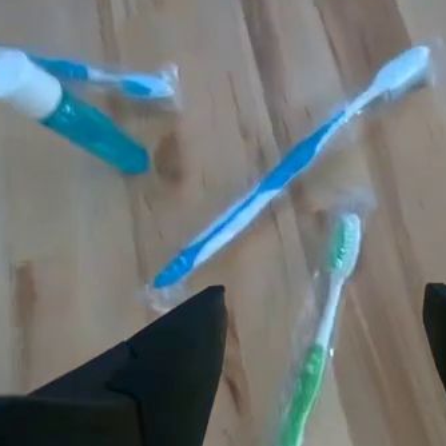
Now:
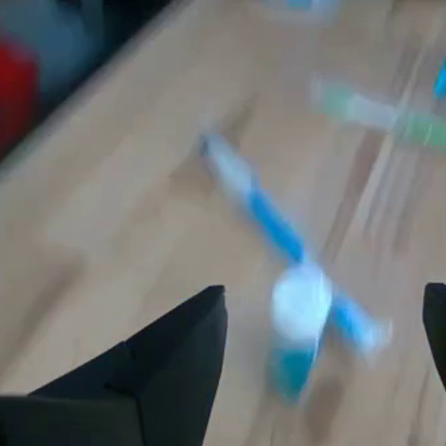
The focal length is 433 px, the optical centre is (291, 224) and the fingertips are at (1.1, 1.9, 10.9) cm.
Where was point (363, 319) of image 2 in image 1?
[147, 77]
